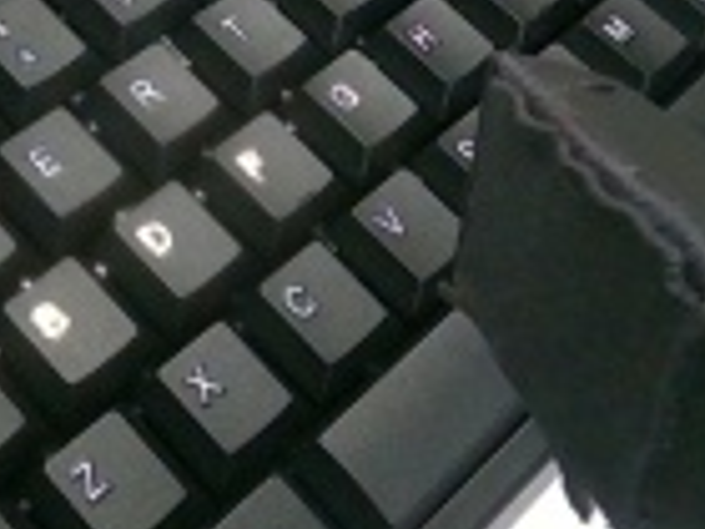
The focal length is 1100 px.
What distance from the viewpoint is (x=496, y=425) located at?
0.152 meters

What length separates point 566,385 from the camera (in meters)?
0.096

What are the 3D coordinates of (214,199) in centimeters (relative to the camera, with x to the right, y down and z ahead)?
(-2.0, -0.9, 15.5)

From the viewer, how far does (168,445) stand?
139mm

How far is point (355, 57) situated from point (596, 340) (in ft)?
0.286

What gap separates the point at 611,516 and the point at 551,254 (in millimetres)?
22

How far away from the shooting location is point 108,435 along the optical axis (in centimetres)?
13.3

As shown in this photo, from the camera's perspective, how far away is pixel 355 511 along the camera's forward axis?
14.1 cm

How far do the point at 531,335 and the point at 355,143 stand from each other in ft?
0.222

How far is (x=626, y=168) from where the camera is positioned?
0.091m

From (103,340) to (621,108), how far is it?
0.069 m

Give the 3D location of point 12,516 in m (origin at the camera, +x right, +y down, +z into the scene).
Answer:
(-0.040, 0.030, 0.126)

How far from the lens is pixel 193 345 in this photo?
141 mm

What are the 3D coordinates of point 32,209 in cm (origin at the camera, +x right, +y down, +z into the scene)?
(-4.3, -0.7, 14.3)

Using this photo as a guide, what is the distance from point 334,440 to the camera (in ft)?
0.466

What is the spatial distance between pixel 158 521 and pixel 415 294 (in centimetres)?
4.8

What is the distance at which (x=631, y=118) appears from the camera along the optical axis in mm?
100
